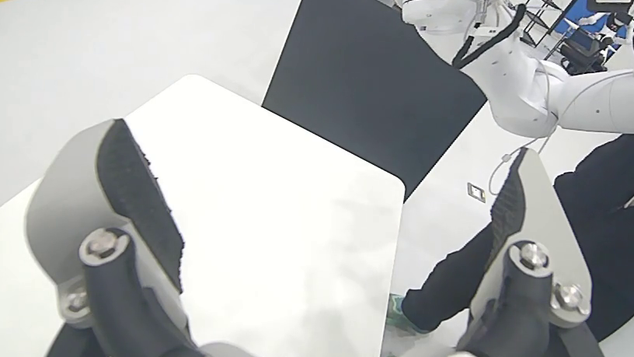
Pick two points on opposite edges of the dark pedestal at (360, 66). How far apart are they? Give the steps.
Physical span ≈ 70.9 cm
Endpoints: (293, 23), (460, 131)
Span in pixels = √((460 − 293)² + (131 − 23)²) = 199 px
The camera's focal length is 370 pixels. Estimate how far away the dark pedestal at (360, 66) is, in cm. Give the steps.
Distance from the camera = focal length × physical span ÷ span in pixels = 370 × 70.9 ÷ 199 = 131.8 cm
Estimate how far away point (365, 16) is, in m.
1.221
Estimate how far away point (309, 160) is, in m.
0.832
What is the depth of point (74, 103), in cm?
151.5
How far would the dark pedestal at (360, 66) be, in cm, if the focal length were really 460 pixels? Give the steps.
Distance from the camera = focal length × physical span ÷ span in pixels = 460 × 70.9 ÷ 199 = 163.9 cm
